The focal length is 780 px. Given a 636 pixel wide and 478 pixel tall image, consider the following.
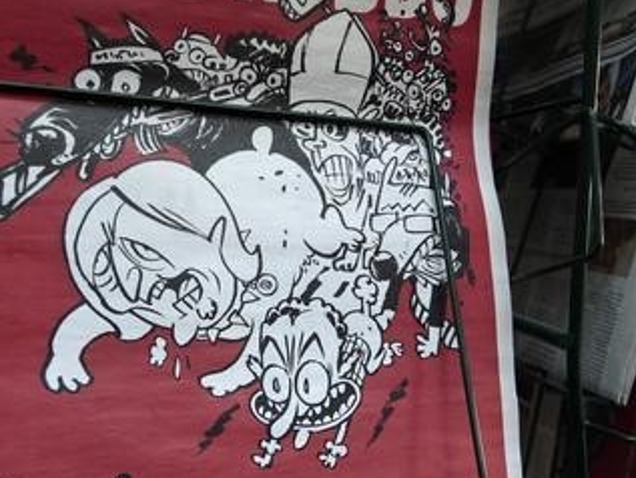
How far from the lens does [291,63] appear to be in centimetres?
41

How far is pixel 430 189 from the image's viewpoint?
405mm

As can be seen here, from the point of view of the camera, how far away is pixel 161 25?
1.29ft

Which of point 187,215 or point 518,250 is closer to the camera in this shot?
point 187,215

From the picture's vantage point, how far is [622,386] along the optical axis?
1.32 feet

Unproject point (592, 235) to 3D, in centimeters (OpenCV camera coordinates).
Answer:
(14, 0, 38)

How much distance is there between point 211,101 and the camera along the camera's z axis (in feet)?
1.29

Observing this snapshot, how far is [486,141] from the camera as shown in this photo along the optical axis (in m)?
0.44

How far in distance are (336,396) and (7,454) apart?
14 cm

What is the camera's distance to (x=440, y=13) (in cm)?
42

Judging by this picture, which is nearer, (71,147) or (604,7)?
(71,147)

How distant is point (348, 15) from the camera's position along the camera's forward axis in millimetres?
410

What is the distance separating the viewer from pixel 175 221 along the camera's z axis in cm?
37

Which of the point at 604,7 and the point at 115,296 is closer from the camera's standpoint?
the point at 115,296

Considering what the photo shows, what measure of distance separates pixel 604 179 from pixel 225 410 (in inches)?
11.7

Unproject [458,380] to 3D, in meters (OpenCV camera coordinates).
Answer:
(0.07, 0.07, 0.39)

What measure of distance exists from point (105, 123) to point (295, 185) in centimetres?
9

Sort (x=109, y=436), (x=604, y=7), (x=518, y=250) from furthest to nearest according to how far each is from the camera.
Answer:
(x=518, y=250), (x=604, y=7), (x=109, y=436)

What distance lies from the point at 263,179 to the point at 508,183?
0.33m

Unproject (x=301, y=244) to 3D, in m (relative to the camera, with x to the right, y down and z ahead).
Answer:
(-0.01, 0.00, 0.38)

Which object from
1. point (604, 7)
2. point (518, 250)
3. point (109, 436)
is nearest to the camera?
point (109, 436)

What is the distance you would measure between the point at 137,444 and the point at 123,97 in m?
0.15

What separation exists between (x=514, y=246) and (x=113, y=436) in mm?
376
